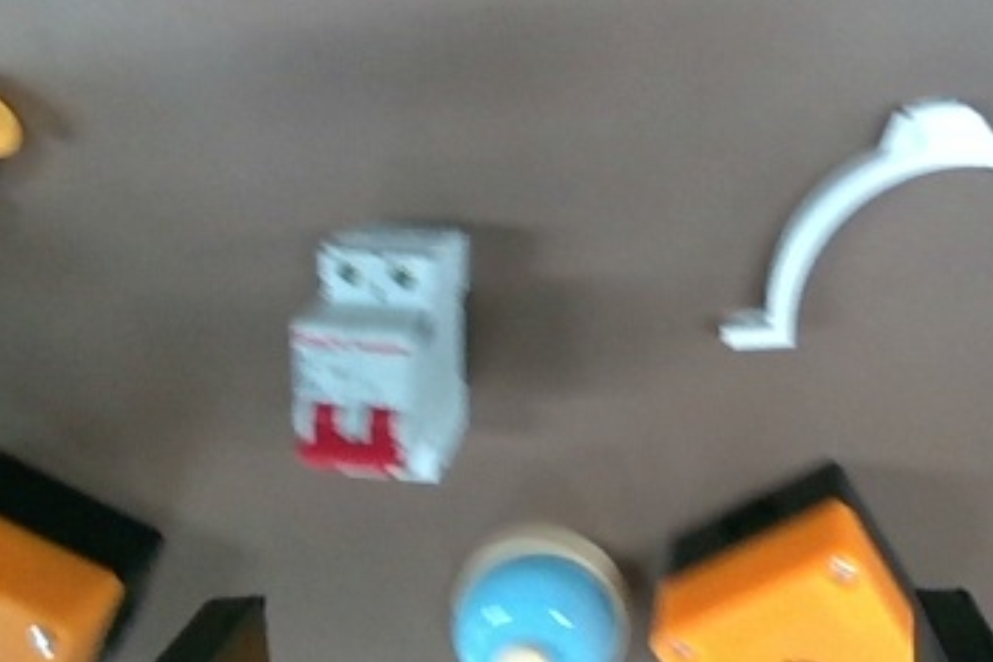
After a horizontal flip of the picture, would the white clip near (935,137) sit further to the left or right than the circuit breaker near (383,335)?
1: right
2: left
Answer:
2
With the picture turned half a revolution, where would the white clip near (935,137) lie relative to the gripper, left or right?
1: left
2: right
Answer:
1
